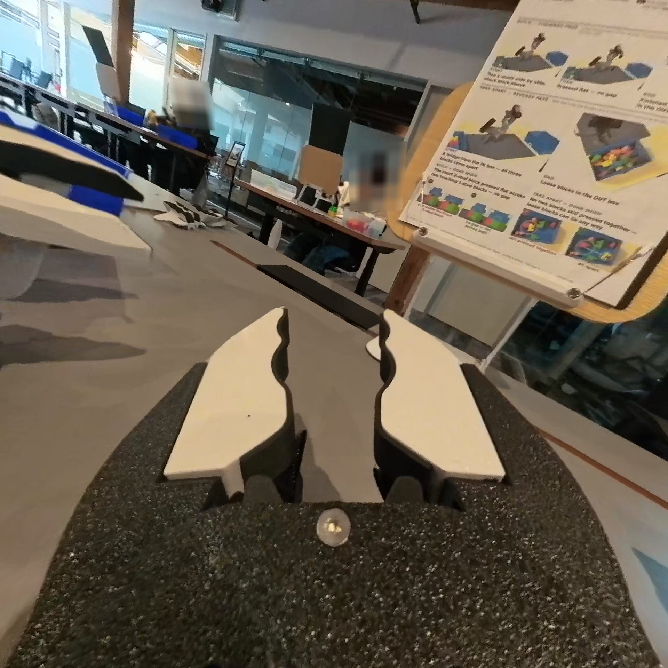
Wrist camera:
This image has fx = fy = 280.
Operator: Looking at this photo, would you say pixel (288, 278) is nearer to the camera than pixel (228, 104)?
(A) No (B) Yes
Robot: (B) Yes
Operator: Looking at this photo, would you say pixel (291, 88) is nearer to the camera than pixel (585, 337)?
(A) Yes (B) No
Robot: (B) No
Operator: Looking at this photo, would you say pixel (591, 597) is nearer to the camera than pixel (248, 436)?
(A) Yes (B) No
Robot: (A) Yes
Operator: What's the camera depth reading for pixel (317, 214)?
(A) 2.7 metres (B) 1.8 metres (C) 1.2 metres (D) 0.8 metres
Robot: (B) 1.8 metres
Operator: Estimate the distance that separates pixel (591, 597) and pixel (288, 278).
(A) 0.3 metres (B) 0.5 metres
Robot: (B) 0.5 metres
